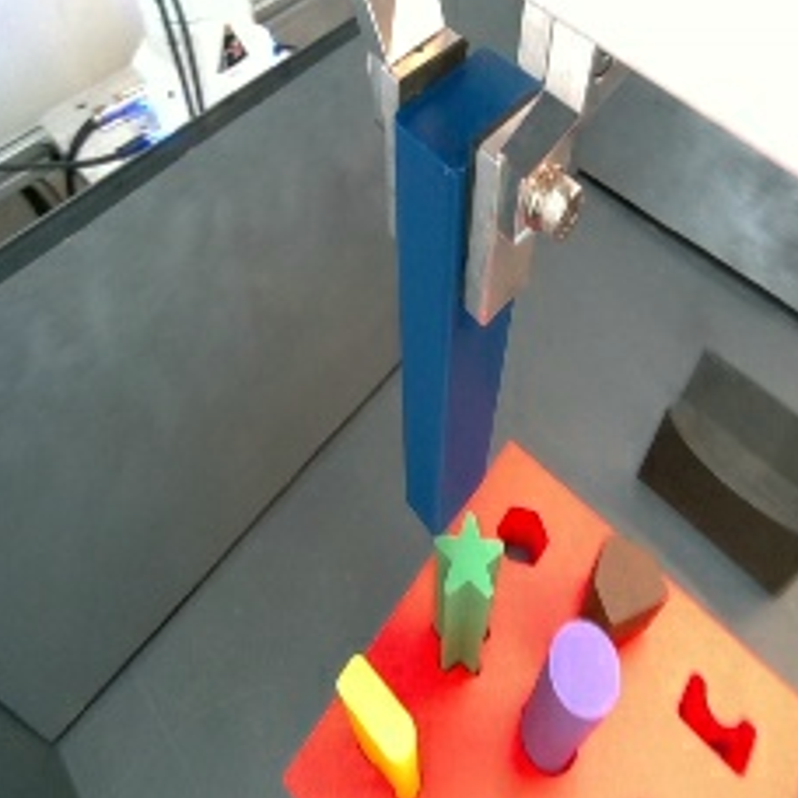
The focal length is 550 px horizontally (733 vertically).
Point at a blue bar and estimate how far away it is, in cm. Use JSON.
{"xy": [449, 362], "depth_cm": 16.5}
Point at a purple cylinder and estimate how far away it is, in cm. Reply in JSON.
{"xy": [579, 684], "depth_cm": 24.6}
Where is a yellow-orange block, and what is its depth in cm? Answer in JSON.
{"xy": [386, 733], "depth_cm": 23.6}
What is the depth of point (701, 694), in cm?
34.2
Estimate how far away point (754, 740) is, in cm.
32.3
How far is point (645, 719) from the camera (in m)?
0.33
